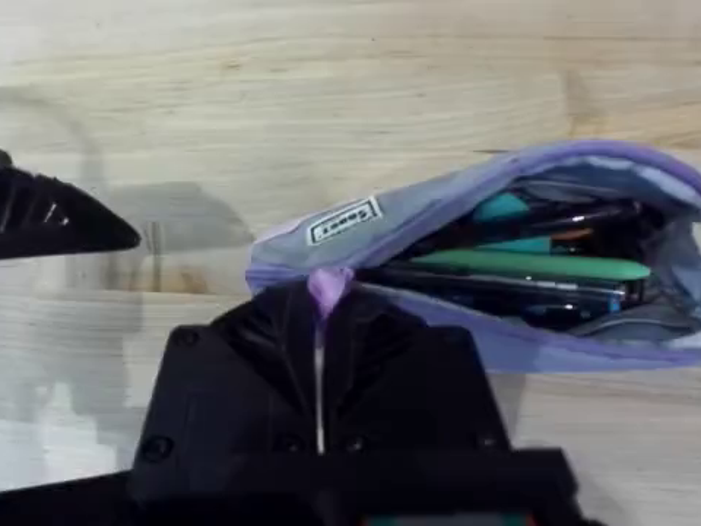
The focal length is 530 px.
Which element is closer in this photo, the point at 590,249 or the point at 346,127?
the point at 590,249

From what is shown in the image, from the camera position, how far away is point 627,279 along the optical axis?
0.26 metres

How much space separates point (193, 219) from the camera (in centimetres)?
33.5

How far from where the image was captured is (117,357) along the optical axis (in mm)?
339

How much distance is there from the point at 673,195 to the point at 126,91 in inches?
12.50

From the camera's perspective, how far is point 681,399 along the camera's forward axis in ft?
0.97

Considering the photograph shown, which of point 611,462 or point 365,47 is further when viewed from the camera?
point 365,47

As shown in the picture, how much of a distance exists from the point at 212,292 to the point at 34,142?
0.547 feet

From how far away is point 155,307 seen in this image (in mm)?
336

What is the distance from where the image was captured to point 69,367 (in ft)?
1.12

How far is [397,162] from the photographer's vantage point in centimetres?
32.0

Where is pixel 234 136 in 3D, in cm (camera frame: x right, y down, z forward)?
(-7.4, -8.0, 33.4)

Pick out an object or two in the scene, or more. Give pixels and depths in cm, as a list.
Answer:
- bag (507,249): 27.3 cm

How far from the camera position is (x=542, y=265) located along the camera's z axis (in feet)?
0.88

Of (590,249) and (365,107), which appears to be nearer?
(590,249)

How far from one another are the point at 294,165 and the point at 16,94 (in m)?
0.21

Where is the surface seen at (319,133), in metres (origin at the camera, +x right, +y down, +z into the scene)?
(-0.020, -0.080, 0.327)

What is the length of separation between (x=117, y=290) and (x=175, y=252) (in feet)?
0.16
